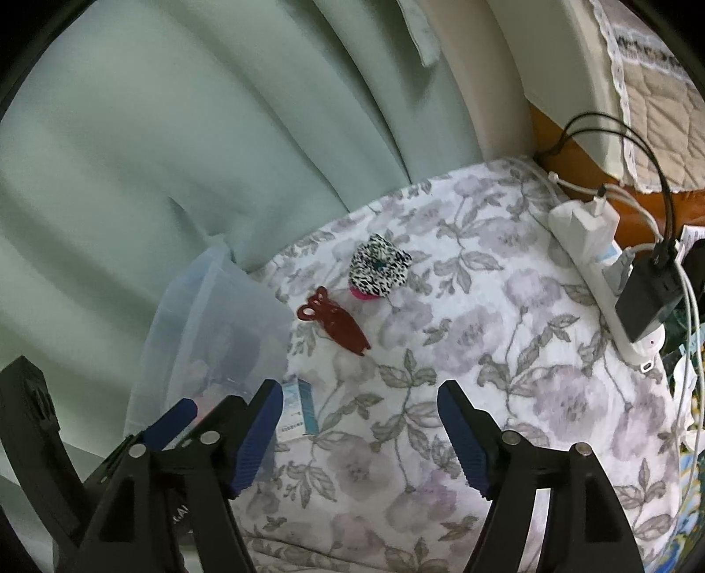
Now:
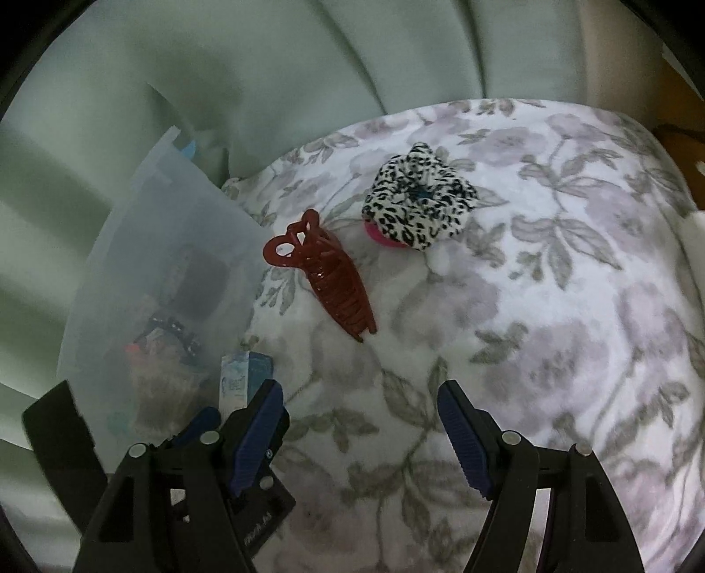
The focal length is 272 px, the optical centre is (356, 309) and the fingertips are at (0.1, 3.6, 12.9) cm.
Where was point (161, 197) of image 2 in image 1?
[224, 290]
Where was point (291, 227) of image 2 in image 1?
[310, 298]
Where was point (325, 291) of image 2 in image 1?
[337, 332]
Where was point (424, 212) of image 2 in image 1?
[382, 275]
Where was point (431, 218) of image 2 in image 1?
[386, 278]
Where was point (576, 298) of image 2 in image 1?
[476, 294]
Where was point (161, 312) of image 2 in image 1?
[214, 373]
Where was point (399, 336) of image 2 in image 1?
[383, 346]
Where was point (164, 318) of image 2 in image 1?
[218, 376]
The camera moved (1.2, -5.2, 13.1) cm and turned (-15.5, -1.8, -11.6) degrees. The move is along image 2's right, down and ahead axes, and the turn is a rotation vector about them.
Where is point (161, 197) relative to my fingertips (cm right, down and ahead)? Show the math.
Match in image 1: (224, 290)
Lens distortion: too large to triangulate
Depth ≈ 14.7 cm
Right of the camera ≈ -14.2 cm
Down from the camera ≈ -8.2 cm
Offset = (right, down, depth) - fingertips = (-14.2, -8.2, 14.7) - (0.1, 3.6, 12.9) = (-14.3, -11.8, 1.8) cm
If I closed now, would that point be between the fingertips? no
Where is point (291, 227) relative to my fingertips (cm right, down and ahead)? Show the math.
Match in image 1: (310, 298)
Lens distortion: small
Without the rotation = (310, 298) rotated by (15.5, 1.8, 11.6) degrees = (328, 213)
Parallax in x = 328 - 291 = 37 px
Pixels from centre = 328 - 356 = -28 px
Depth = (focal length × move right - pixels from centre × move ahead) / parallax = (272 × 1.2 - (-28) × 13.1) / 37 = (326.4 - (-366.8)) / 37 = 693.2 / 37 = 18.7 cm
Right of the camera ≈ -4.7 cm
Down from the camera ≈ -6.0 cm
Offset = (right, down, depth) - fingertips = (-4.7, -6.0, 18.7) - (0.1, 3.6, 12.9) = (-4.8, -9.6, 5.8) cm
If I closed now, would that point be between the fingertips? no
